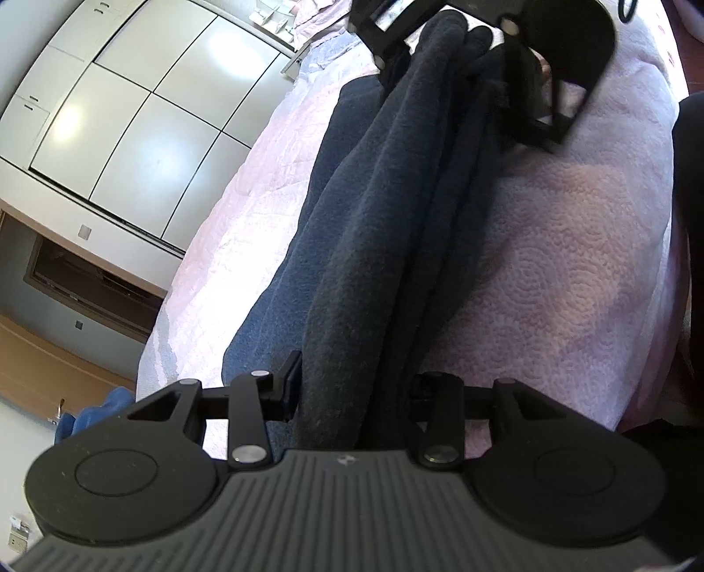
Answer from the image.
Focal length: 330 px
Q: Can you tell if pixel (77,232) is more than 3000 mm away from the camera?
A: No
Q: Which object, pixel (140,318) or pixel (428,163), has more distance to the camera?
A: That would be pixel (140,318).
Q: Measured from the camera, is pixel (419,146) farther than pixel (397,500)?
A: Yes
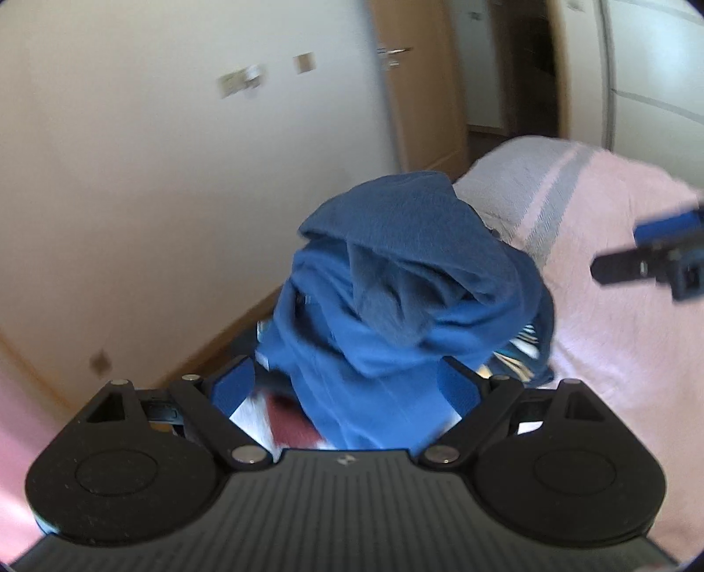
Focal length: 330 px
Q: Can you tell if pixel (317,273) is more than 1000 mm away from the camera?
A: No
Q: Which object, pixel (564,235) or pixel (518,255), has more distance to the camera?
A: That would be pixel (564,235).
Q: Measured from the camera, is pixel (440,210) farther than pixel (290,495)?
A: Yes
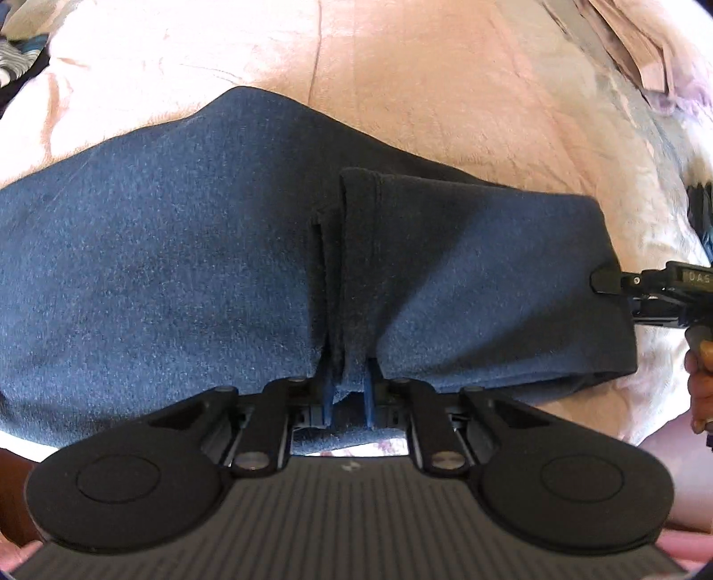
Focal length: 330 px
Q: Can you tell if pixel (436,499) is more than 100 mm away from the camera?
A: No
Q: Which object, pixel (608,296) or pixel (420,233), has more distance to the camera?
A: That would be pixel (608,296).
Q: Measured from the camera, is pixel (575,46) farther than pixel (417,168)?
A: Yes
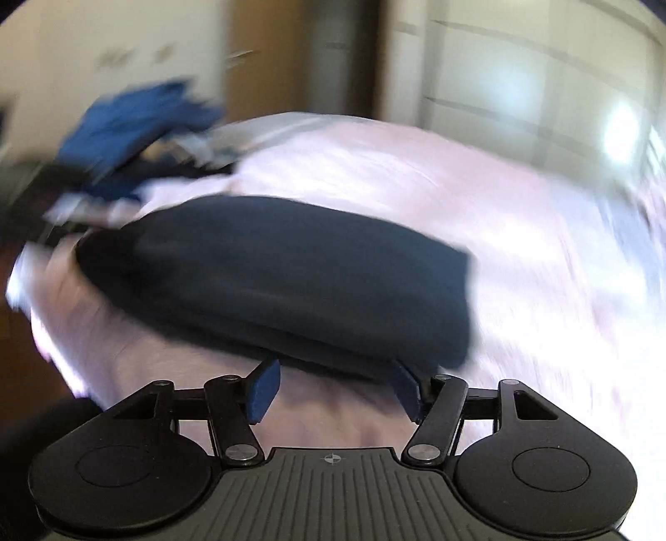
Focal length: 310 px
Q: Can you tell if pixel (114,127) is more than 200 mm away from the camera?
A: Yes
Q: Which object, pixel (511,102) or pixel (220,395), has more distance to the camera?
A: That would be pixel (511,102).
Q: Measured from the camera, is pixel (287,98) farther than pixel (194,155)?
A: Yes
